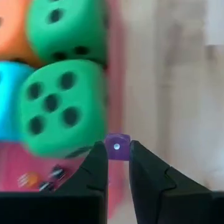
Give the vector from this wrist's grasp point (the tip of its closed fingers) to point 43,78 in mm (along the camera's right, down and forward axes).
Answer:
(-65, -50, 67)

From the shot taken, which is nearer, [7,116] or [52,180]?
[7,116]

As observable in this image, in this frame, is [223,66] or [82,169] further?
[223,66]

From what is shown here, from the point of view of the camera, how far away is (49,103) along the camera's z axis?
169mm

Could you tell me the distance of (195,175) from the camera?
0.194 metres

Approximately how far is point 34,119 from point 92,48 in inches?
3.69

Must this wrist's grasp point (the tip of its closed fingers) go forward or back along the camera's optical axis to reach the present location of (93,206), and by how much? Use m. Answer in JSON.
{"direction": "back", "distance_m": 0.072}

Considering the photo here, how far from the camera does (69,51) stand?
0.681 feet

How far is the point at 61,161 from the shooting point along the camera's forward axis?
9.39 inches

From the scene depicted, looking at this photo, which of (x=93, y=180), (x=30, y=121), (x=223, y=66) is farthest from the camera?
(x=223, y=66)

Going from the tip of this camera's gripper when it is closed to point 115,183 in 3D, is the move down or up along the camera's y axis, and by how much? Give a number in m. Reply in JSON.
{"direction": "down", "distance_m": 0.055}

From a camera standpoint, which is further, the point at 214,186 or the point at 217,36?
the point at 217,36

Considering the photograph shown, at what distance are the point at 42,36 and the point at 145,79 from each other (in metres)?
0.121

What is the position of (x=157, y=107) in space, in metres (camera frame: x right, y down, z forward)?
(0.049, -0.005, 0.224)

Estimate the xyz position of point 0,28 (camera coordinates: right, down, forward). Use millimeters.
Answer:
(-125, -93, 217)

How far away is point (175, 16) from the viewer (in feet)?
0.812

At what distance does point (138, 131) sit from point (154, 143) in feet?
0.069

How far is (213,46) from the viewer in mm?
223

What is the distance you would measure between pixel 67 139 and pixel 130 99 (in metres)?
0.102

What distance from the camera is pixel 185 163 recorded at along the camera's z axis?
199mm

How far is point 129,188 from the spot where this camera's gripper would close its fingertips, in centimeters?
11.6

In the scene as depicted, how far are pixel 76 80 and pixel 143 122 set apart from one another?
0.303 ft

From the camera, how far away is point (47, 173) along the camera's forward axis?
240mm

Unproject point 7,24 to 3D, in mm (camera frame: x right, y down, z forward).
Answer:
(-115, -96, 215)

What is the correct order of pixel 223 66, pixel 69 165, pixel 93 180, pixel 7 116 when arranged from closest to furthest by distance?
pixel 93 180 → pixel 7 116 → pixel 223 66 → pixel 69 165

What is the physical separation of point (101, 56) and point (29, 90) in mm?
85

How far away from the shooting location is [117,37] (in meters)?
0.233
